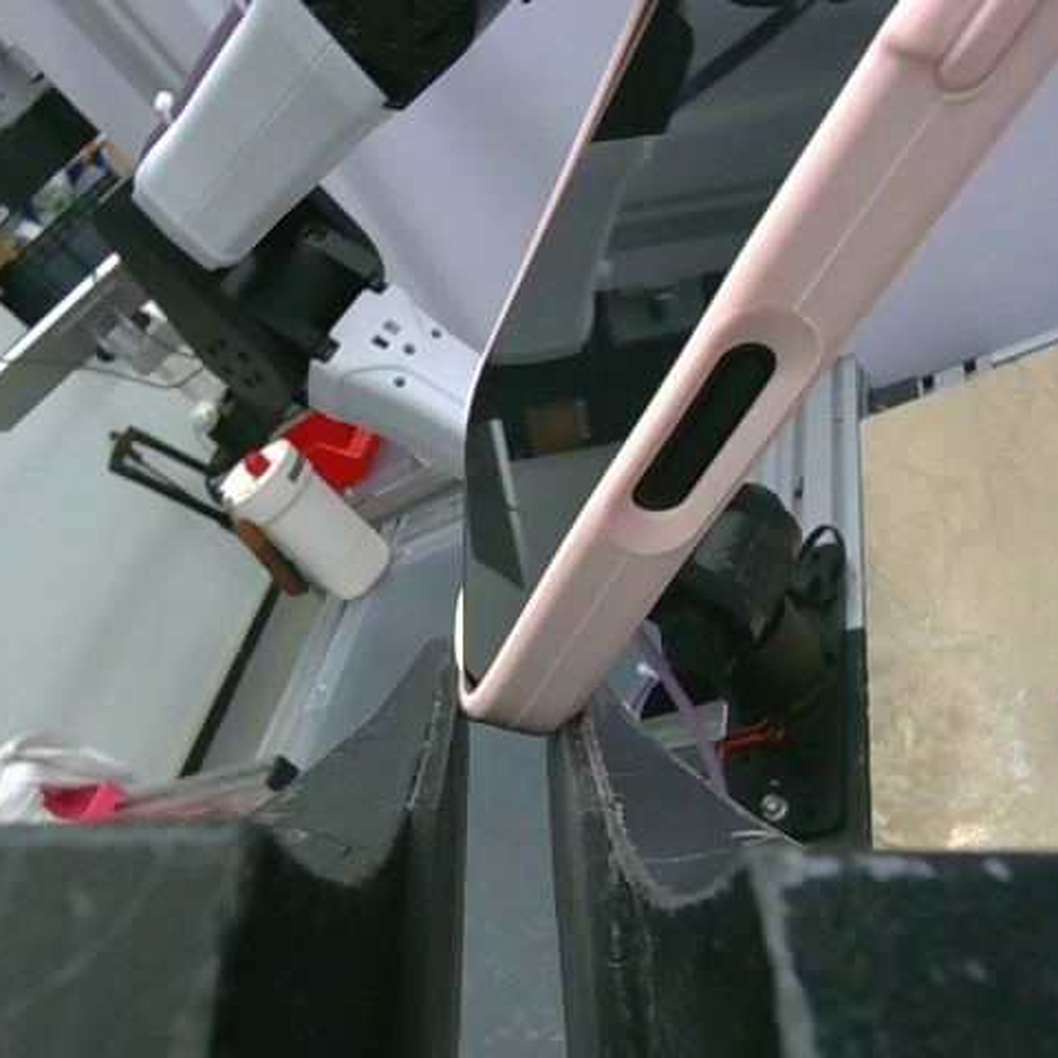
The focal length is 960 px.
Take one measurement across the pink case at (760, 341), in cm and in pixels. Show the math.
Physical span ≈ 1.1 cm
Edges: (710, 304), (814, 381)
Span in the image = sqrt((814 - 710)^2 + (381 - 304)^2) = 129 px
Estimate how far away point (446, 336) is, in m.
0.48
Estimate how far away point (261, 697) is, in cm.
289.0
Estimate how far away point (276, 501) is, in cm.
90.6
